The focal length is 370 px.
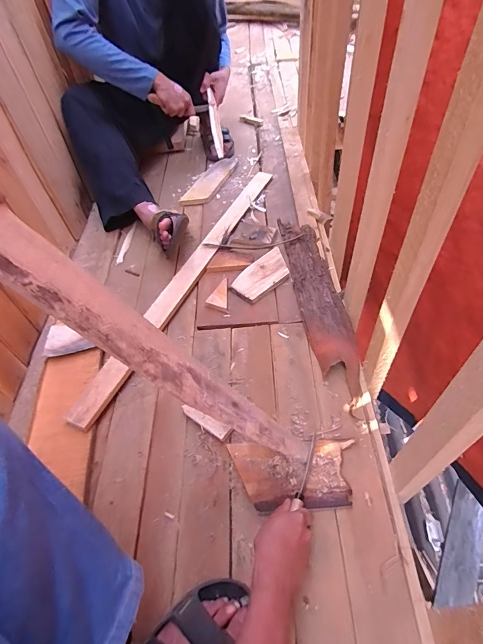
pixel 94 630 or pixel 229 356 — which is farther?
pixel 229 356

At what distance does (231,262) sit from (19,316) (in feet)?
1.651

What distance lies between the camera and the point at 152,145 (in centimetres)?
136.9

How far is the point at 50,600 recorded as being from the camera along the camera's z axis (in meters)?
0.385

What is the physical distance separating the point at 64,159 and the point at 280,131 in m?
0.806

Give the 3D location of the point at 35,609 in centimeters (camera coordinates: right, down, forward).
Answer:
(-19.7, 27.8, 37.2)

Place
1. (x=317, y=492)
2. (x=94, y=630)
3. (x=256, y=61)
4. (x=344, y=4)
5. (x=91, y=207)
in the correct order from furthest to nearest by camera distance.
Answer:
(x=256, y=61) → (x=91, y=207) → (x=344, y=4) → (x=317, y=492) → (x=94, y=630)

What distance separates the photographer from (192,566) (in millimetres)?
589

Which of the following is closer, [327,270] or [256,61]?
[327,270]

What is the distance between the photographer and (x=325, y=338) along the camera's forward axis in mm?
782

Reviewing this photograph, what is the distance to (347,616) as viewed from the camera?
526 mm

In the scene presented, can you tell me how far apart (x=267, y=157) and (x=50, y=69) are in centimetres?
68.6

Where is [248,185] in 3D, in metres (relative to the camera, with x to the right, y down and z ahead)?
(0.029, -0.443, 1.186)

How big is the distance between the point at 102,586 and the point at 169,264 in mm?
745

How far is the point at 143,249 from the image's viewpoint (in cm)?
105.3

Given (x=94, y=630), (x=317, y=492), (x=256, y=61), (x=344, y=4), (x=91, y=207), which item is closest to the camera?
(x=94, y=630)

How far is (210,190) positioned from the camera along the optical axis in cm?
119.7

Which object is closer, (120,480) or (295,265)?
(120,480)

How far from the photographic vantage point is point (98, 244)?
109.2 cm

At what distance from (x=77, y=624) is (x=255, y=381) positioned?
1.516 feet

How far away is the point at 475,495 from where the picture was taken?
93.0cm

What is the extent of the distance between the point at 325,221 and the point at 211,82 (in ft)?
1.970

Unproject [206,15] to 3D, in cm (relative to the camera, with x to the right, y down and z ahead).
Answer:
(-9.6, -88.8, 106.2)
